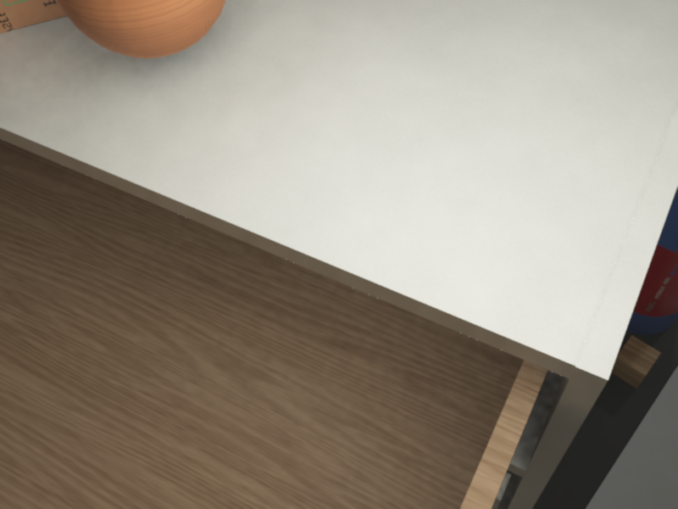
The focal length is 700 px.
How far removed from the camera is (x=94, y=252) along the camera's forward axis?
1.163 feet

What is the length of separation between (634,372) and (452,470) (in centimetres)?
49.1

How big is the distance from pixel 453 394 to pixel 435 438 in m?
0.021

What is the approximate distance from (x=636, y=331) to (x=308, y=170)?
61.0 cm

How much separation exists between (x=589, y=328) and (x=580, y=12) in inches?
5.61

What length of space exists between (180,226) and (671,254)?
1.529ft

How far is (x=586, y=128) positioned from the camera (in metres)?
0.246

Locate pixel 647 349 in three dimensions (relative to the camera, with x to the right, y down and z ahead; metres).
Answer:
(0.311, 0.096, 0.707)

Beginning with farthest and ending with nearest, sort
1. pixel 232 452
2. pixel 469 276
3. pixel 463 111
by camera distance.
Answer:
pixel 232 452
pixel 463 111
pixel 469 276

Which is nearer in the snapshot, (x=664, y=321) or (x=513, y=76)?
(x=513, y=76)

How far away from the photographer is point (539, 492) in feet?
0.954

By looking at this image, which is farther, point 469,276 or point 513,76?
point 513,76

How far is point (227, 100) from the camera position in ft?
0.879

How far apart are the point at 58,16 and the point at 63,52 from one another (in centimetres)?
2.3

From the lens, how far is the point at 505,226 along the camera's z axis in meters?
0.226

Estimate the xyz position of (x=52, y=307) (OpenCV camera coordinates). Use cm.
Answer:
(-13.8, 2.6, 33.8)

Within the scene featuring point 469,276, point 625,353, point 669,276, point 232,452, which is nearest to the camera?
point 469,276

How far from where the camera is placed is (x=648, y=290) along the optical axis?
68.4 cm

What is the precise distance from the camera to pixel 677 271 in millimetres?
645

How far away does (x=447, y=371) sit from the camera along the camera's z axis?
0.996ft

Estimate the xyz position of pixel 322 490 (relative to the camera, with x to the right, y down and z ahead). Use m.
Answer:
(-0.007, 0.094, 0.280)

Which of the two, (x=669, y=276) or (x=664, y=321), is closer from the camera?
(x=669, y=276)

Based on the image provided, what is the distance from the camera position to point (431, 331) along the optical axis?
31.5cm
